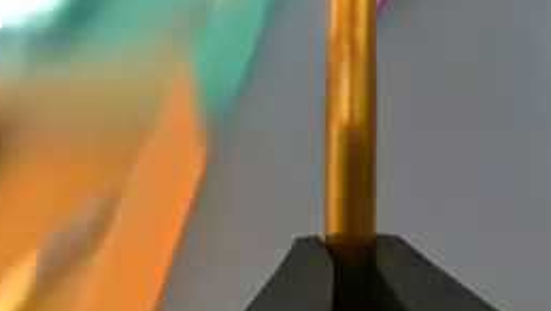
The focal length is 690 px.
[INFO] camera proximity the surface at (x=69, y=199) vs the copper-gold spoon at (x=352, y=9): The copper-gold spoon at (x=352, y=9)
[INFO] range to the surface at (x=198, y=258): 38.1 centimetres
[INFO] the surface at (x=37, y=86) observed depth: 43.6 centimetres
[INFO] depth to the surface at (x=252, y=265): 36.6 centimetres
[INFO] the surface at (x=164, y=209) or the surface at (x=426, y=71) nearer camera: The surface at (x=164, y=209)
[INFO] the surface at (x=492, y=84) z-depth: 40.4 centimetres
